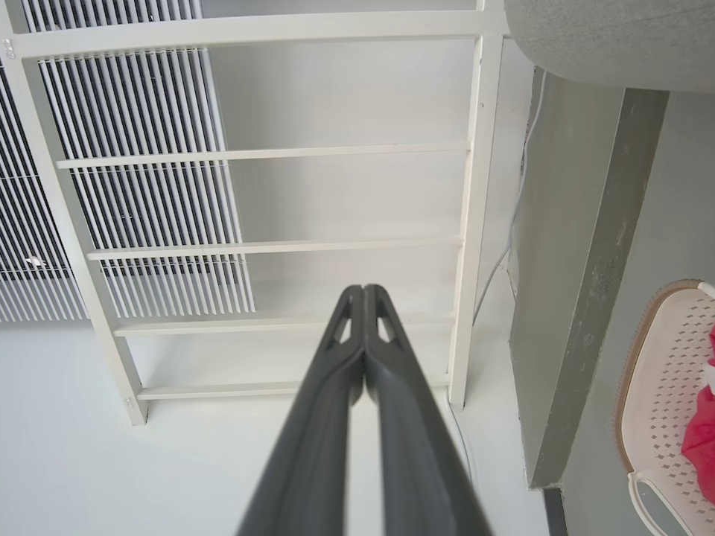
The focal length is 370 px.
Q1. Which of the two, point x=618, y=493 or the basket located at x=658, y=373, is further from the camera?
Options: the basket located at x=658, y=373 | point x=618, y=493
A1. point x=618, y=493

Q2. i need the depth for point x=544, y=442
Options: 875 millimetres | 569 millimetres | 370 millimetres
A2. 875 millimetres

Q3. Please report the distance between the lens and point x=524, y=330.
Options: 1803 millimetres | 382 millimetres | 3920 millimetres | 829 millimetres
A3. 829 millimetres

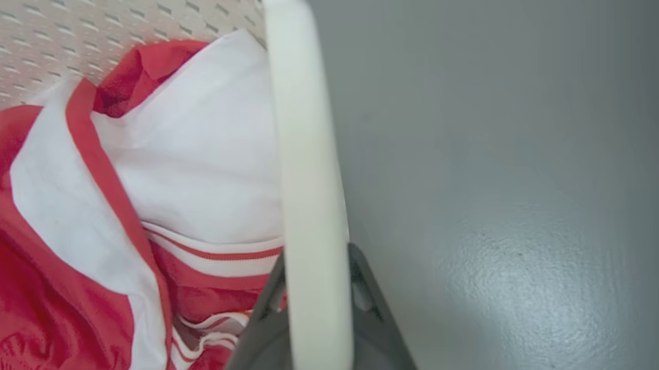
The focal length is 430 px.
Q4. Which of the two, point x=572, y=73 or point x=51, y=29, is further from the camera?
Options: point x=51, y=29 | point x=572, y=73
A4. point x=572, y=73

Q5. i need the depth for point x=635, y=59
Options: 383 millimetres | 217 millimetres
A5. 217 millimetres

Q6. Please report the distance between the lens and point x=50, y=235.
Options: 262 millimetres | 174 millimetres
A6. 174 millimetres

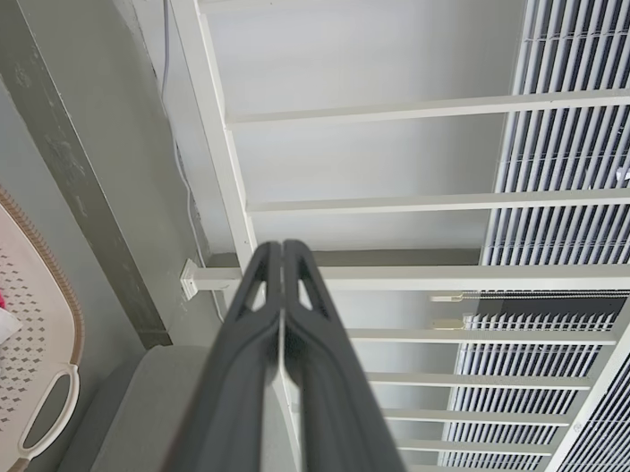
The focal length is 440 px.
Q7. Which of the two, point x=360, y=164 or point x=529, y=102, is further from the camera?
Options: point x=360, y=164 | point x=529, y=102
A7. point x=360, y=164

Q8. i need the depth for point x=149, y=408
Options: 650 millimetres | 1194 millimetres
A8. 650 millimetres

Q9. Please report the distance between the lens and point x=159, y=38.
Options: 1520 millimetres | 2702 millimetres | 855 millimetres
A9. 855 millimetres

